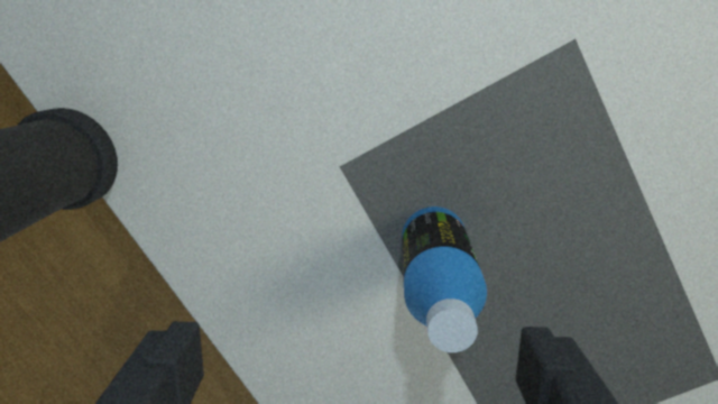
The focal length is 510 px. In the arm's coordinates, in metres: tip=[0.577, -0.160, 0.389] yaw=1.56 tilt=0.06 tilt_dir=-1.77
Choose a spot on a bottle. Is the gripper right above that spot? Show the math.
Bottle: pixel (442, 277)
Spot straight below the gripper: (386, 126)
Gap right in the image ≈ 0.042 m
Gap up in the image ≈ -0.080 m
Image right, in the arm's axes = (cos(yaw), sin(yaw)) = (cos(1.56), sin(1.56)) = (0.011, 1.000)
Image up, in the arm's axes = (-sin(yaw), cos(yaw)) = (-1.000, 0.011)
Move = gap right × image right + gap up × image up = 0.042 × (0.011, 1.000) + (-0.080) × (-1.000, 0.011) = (0.080, 0.041) m
New position = tip + move = (0.577, -0.160) + (0.080, 0.041) = (0.657, -0.119) m
Distance to move = √(0.080² + 0.041²) = 0.090 m
Lined up (within 0.02 m)? 0.090 ≥ 0.02, so no
